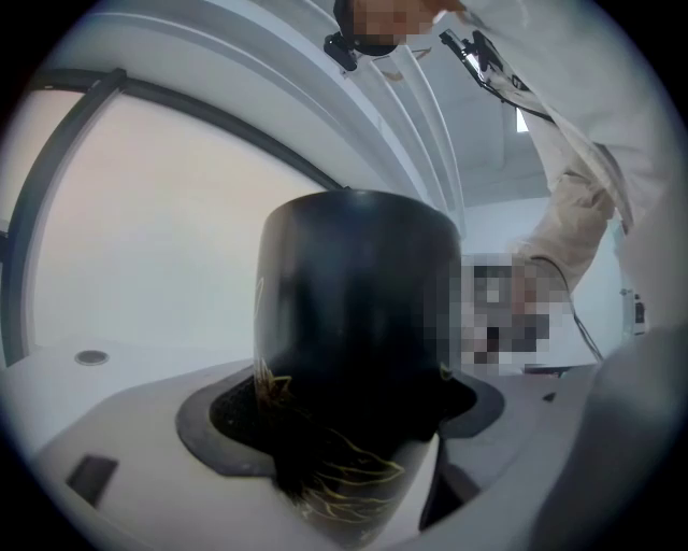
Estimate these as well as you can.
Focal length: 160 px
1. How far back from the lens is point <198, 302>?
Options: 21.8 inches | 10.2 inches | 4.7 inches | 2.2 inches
21.8 inches
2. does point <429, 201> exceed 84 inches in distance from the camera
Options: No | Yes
No
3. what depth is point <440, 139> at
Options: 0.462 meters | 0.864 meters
0.864 meters
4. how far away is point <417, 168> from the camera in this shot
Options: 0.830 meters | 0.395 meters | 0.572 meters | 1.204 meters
1.204 meters
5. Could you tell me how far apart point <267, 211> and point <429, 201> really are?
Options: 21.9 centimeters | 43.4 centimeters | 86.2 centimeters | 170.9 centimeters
170.9 centimeters
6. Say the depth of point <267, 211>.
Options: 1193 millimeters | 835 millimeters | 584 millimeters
835 millimeters
